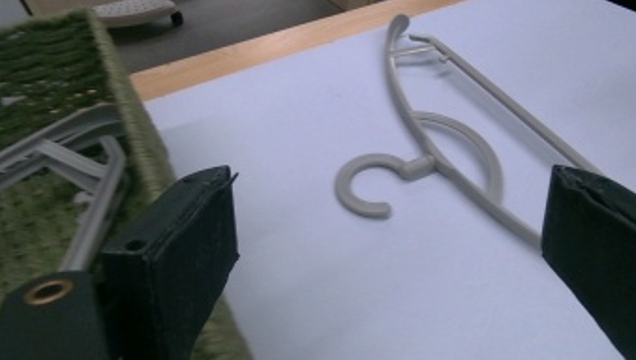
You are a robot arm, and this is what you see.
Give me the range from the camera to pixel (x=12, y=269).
28.1 cm.
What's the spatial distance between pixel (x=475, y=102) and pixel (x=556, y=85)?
9.6 cm.
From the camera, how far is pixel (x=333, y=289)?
26.4 cm.
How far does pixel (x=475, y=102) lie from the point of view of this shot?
38.9 cm.
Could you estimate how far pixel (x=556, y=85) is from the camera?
40.2 cm.
